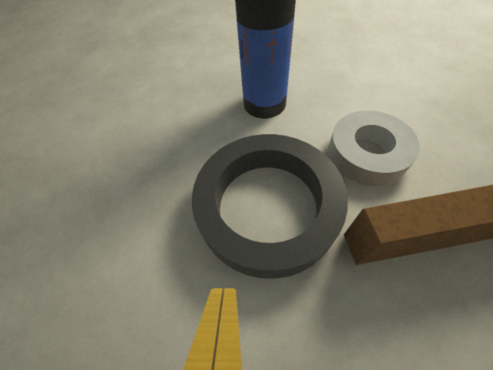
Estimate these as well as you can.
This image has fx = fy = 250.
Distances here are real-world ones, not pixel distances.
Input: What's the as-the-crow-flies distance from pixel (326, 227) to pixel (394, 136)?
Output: 10.6 centimetres.
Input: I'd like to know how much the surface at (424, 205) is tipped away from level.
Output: 0 deg.
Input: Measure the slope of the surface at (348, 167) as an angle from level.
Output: 90 deg.
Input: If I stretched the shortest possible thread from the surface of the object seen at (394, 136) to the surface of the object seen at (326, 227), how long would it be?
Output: 1.4 centimetres.
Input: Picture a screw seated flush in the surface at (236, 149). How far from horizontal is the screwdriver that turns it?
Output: 90 deg.
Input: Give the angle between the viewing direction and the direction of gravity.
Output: 32 deg.
